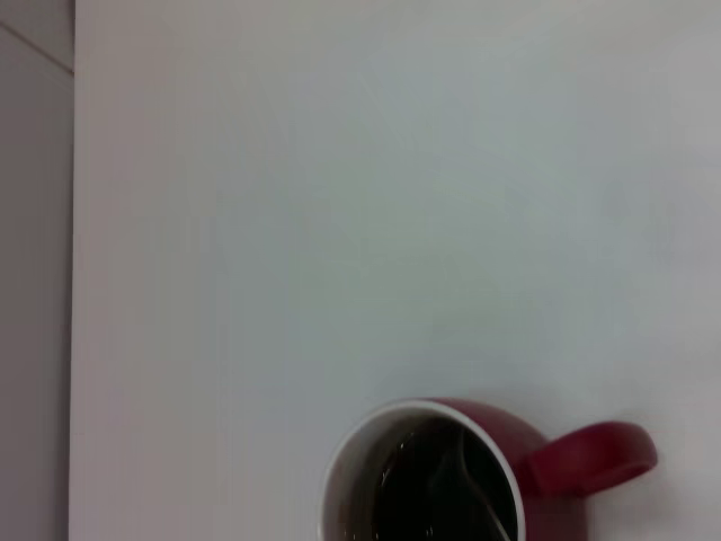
Which object has the greater depth, pixel x=691, y=80 or pixel x=277, y=104?
=> pixel x=277, y=104
Which object has the greater depth, pixel x=160, y=266 or pixel x=612, y=520?
=> pixel x=160, y=266
Which object has the greater depth, pixel x=444, y=272 or pixel x=167, y=197?
=> pixel x=167, y=197
Please report the distance between the lens and pixel x=38, y=408. [millimetres] No need to be exact. Just the number.
=> 442
What's the length of the vector from pixel x=691, y=80 to pixel x=444, y=272 in millimetres? No need to be exact. Just the number.
=> 144
How far apart, point to point, are pixel x=167, y=197 and pixel x=612, y=520 in millimetres? No need to be exact. Just the number.
=> 329
